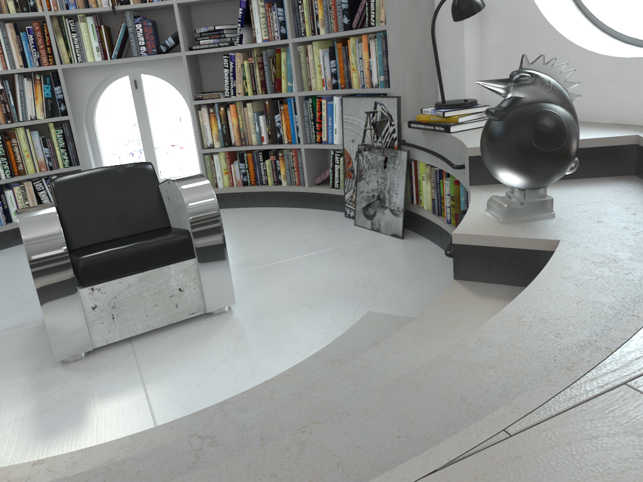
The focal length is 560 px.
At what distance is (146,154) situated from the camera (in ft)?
16.3

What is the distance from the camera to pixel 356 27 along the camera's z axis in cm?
370

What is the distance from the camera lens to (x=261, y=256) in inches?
136

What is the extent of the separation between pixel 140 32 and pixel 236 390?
3.24m

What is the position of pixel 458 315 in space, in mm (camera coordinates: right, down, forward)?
(418, 279, 1704)

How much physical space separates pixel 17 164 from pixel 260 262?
2224 mm

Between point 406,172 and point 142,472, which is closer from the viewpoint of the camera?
point 142,472

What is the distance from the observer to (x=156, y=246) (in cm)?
248

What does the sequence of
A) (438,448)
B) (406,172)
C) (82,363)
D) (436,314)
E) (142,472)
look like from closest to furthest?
(438,448) < (142,472) < (436,314) < (82,363) < (406,172)

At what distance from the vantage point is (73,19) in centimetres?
423

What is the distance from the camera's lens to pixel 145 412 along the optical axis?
1.99 metres

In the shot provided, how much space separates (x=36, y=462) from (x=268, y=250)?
2132 millimetres

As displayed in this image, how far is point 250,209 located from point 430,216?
174cm

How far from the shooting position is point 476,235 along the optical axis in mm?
1871

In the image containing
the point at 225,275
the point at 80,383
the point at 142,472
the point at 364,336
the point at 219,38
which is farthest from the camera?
the point at 219,38

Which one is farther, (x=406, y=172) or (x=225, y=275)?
(x=406, y=172)

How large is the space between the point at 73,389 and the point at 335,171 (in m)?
2.49

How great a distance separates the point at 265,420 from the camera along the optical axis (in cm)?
131

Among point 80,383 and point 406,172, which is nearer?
point 80,383

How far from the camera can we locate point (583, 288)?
141 centimetres

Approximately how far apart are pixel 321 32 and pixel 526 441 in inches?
143

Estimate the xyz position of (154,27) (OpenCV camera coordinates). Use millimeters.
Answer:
(-1321, -1557, 4409)

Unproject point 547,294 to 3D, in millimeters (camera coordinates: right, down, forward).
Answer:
(566, 175, 1396)
